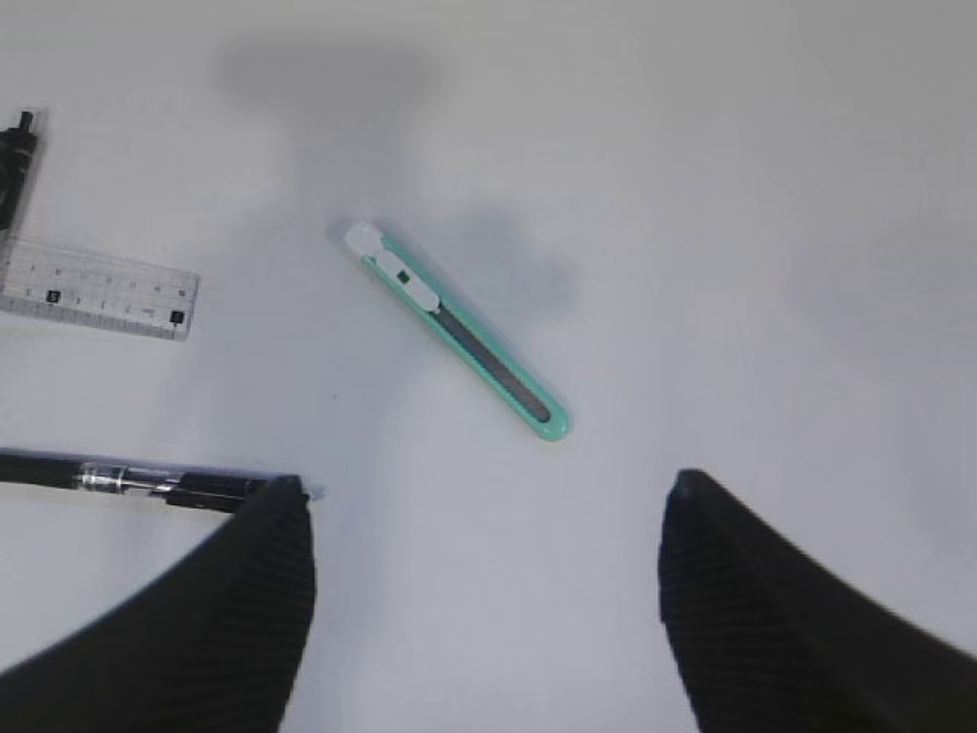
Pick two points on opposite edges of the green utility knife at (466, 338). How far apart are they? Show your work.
True size ≈ 12.9 cm
Endpoints: (352, 224), (564, 436)
Size in pixels = sqrt((564 - 352)^2 + (436 - 224)^2) = 300 px
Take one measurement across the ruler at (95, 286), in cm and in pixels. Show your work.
True size ≈ 3.1 cm
Endpoints: (87, 326), (102, 255)
Size in pixels = sqrt((102 - 87)^2 + (326 - 255)^2) = 73 px
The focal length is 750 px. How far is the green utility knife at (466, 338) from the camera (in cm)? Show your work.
Distance from the camera = focal length * true size / size in pixels = 750 * 12.9 / 300 = 32.2 cm
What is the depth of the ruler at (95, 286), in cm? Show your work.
Distance from the camera = focal length * true size / size in pixels = 750 * 3.1 / 73 = 31.8 cm
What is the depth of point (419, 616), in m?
0.32
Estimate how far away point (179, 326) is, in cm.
32.5
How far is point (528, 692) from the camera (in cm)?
31.6
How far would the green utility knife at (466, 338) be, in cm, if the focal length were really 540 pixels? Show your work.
Distance from the camera = focal length * true size / size in pixels = 540 * 12.9 / 300 = 23.2 cm
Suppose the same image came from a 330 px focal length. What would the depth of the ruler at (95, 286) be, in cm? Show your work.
Distance from the camera = focal length * true size / size in pixels = 330 * 3.1 / 73 = 14.0 cm
